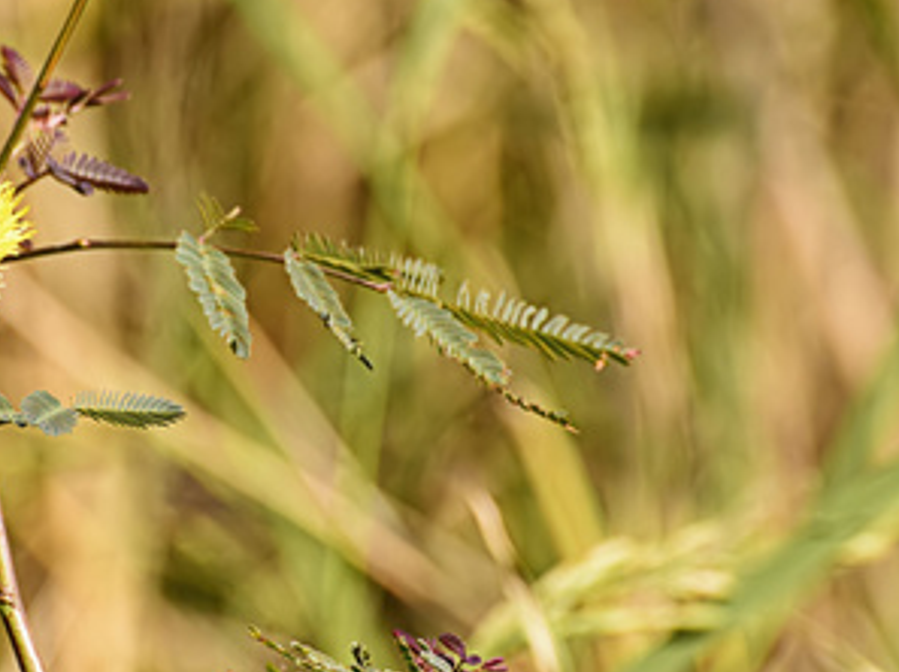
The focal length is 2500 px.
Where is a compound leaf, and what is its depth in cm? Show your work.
Location: (216, 292)
Edges: (186, 234), (246, 355)
Apparent size = sqrt((246 - 186)^2 + (355 - 234)^2) = 135 px
Physical size ≈ 1.7 cm
Distance from the camera = focal length * physical size / apparent size = 2500 * 1.7 / 135 = 31.5 cm
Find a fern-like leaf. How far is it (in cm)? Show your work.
Location: (537, 328)
Edges: (455, 304), (631, 358)
Apparent size = sqrt((631 - 455)^2 + (358 - 304)^2) = 184 px
Physical size ≈ 2.2 cm
Distance from the camera = focal length * physical size / apparent size = 2500 * 2.2 / 184 = 29.9 cm
